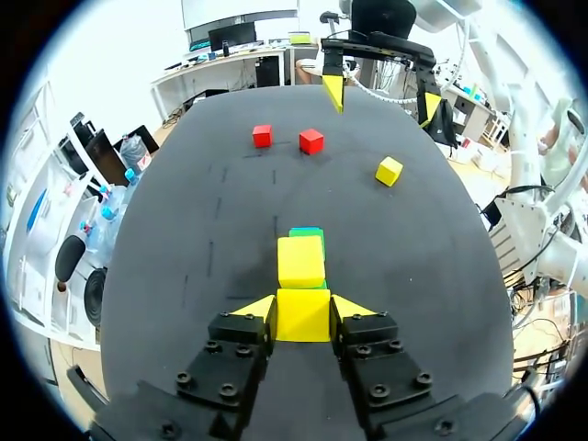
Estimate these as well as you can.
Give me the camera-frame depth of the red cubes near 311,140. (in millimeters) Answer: 294 mm
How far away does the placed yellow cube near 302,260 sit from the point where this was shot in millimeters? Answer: 126 mm
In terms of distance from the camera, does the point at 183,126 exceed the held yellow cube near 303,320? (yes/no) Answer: yes
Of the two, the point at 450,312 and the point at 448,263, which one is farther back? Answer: the point at 448,263
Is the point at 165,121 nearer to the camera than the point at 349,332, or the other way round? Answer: the point at 349,332
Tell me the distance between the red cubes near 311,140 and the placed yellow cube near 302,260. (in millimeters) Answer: 234 mm
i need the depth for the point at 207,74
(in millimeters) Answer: 2035 mm
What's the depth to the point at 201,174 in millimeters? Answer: 299 mm
